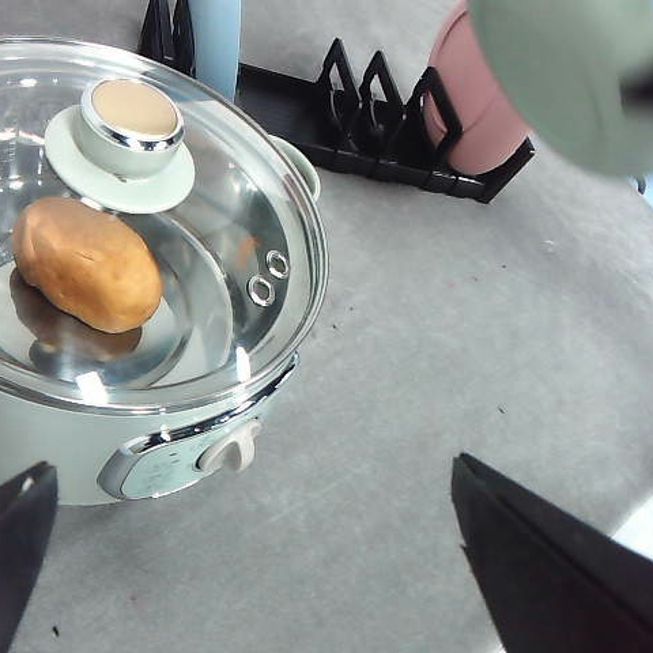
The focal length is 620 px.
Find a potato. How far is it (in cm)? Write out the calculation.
Position in the image: (90, 264)
Endpoints: (16, 224), (158, 302)
Apparent span = √((158 − 16)² + (302 − 224)²) = 162 px
Real span ≈ 8.9 cm
Depth = focal length × real span ÷ apparent span = 620 × 8.9 ÷ 162 = 34.1 cm
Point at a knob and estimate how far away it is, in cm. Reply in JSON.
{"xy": [233, 452], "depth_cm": 31.7}
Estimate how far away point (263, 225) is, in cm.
39.2
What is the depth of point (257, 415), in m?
0.327
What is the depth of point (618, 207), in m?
0.850
